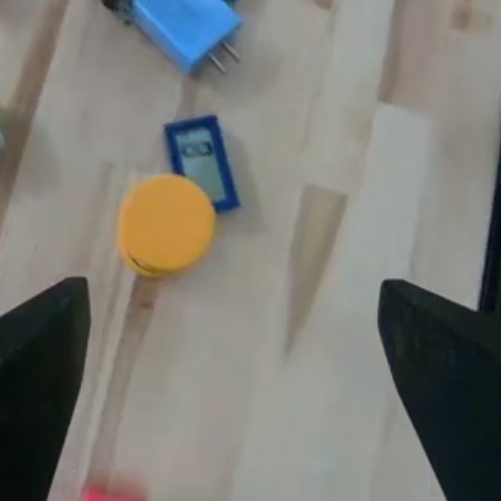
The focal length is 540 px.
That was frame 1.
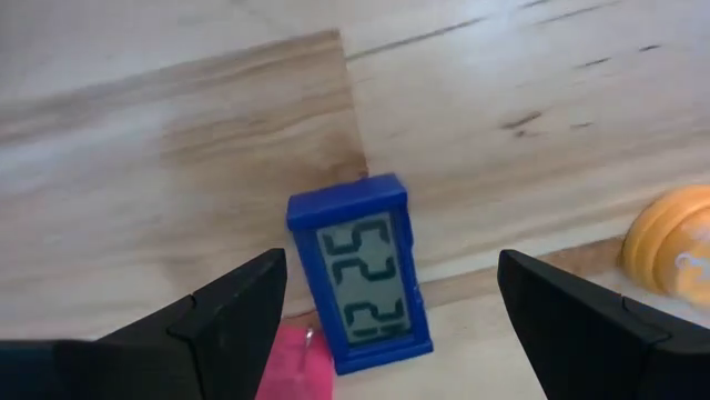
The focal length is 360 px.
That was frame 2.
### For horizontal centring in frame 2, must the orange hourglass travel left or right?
left

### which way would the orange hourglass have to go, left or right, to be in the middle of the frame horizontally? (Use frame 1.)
right

